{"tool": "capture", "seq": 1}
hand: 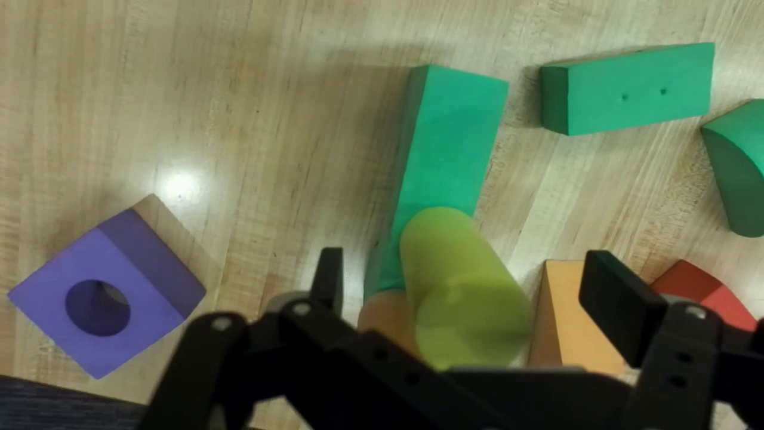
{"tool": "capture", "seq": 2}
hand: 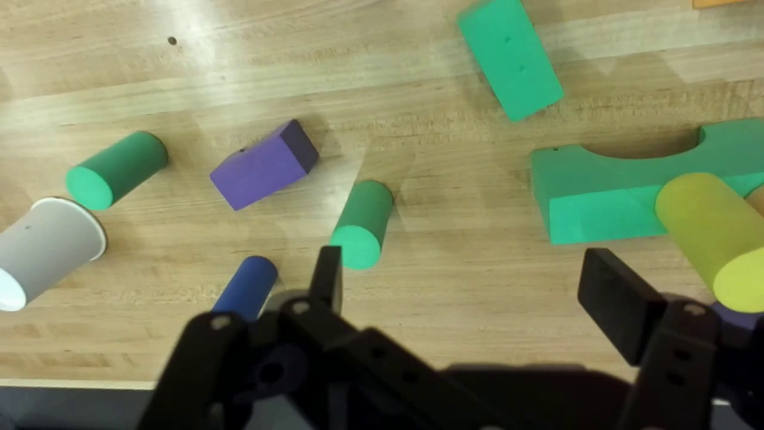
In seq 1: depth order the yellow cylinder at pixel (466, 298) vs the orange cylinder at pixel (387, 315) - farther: the orange cylinder
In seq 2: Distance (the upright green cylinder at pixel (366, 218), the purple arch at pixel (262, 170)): 8.9 centimetres
